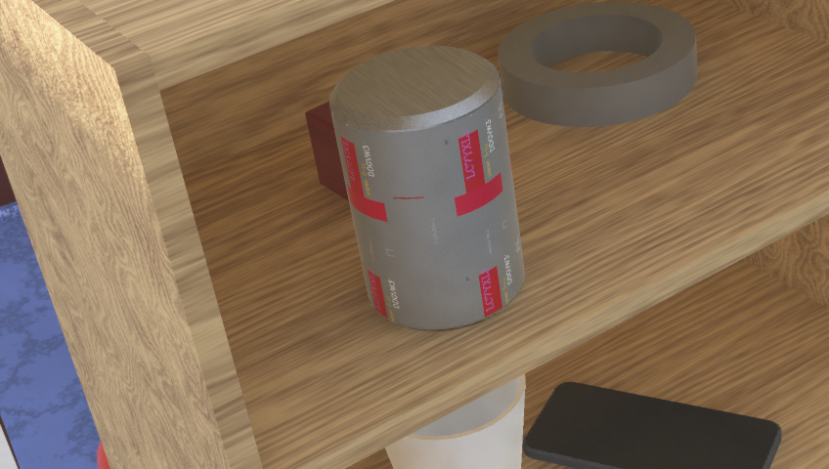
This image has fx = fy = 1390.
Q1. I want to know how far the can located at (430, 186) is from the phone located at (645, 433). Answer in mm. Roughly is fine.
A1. 303 mm

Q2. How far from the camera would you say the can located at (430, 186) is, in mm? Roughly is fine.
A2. 580 mm

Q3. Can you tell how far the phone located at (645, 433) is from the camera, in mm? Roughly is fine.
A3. 817 mm

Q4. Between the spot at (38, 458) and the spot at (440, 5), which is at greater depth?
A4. the spot at (38, 458)

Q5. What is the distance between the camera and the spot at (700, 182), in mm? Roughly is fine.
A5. 699 mm

